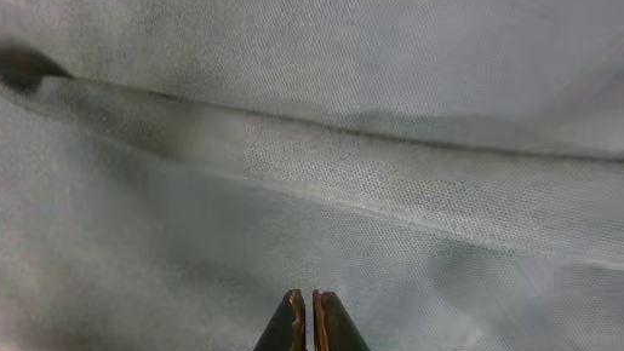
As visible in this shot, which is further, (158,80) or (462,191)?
(158,80)

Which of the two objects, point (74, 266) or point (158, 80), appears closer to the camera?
point (158, 80)

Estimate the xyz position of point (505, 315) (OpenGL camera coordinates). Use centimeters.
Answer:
(7.1, -5.1, -14.4)

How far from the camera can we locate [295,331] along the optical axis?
0.235 ft

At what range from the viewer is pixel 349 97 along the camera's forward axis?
0.14m

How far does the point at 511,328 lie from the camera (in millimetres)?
144

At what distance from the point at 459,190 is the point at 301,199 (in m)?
0.06

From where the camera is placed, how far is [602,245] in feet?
0.42

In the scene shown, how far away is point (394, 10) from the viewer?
130 mm

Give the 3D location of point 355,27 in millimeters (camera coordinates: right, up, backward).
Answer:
(15, 52, -135)

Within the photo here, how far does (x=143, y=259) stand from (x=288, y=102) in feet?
0.32

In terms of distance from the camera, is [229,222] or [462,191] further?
[229,222]

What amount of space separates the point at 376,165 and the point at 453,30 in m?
0.05

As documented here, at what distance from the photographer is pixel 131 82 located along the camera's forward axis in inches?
6.27

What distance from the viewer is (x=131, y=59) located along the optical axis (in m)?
0.16

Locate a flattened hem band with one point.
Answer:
(442, 195)

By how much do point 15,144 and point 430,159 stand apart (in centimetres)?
18.3

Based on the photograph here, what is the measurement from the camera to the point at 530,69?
0.12 meters
